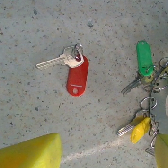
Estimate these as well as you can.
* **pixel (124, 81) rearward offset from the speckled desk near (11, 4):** 4.3 cm
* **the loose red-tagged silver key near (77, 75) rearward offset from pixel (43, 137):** 12.8 cm
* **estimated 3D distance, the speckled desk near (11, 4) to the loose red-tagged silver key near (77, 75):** 10.1 cm
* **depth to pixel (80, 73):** 21.8 cm
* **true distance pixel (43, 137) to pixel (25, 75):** 12.7 cm
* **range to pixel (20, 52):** 20.1 cm
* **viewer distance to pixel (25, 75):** 20.3 cm
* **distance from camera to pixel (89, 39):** 22.3 cm
